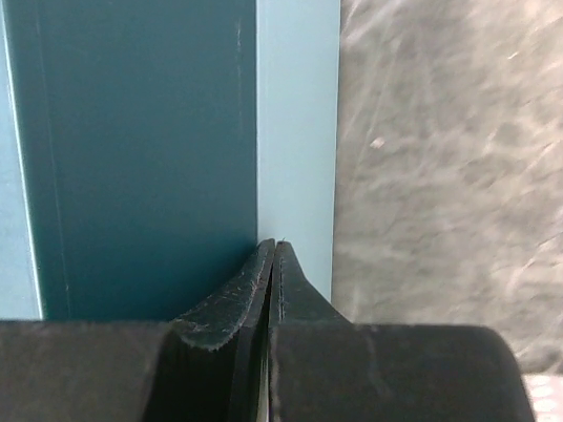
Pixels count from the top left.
Relative to the camera, the surface at (x=436, y=229) sits at a depth of 0.20m.
Between the surface at (x=288, y=110) and the surface at (x=326, y=194), the object deeper in the scene is the surface at (x=326, y=194).
The direct distance between the surface at (x=326, y=194) and the surface at (x=508, y=269) works out to 0.09m.
